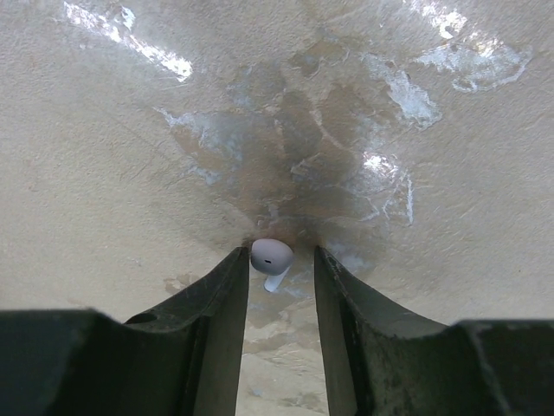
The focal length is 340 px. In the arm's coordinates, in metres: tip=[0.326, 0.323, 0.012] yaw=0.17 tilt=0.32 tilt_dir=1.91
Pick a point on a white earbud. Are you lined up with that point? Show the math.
White earbud: at (272, 257)
Spot straight below the gripper: (280, 254)
Gap right in the picture: about -0.003 m
Gap up in the picture: about 0.001 m
Picture right, in the arm's axes = (cos(yaw), sin(yaw)) = (cos(0.17), sin(0.17)) = (0.986, 0.169)
Picture up, in the arm's axes = (-sin(yaw), cos(yaw)) = (-0.169, 0.986)
Move = gap right * picture right + gap up * picture up = -0.003 * (0.986, 0.169) + 0.001 * (-0.169, 0.986) = (-0.003, 0.000) m
Target = tip + move = (0.326, 0.323) + (-0.003, 0.000) = (0.323, 0.323) m
Distance to move = sqrt((-0.003)^2 + 0.000^2) = 0.003 m
Lined up (within 0.02 m)? 0.003 < 0.02, so yes
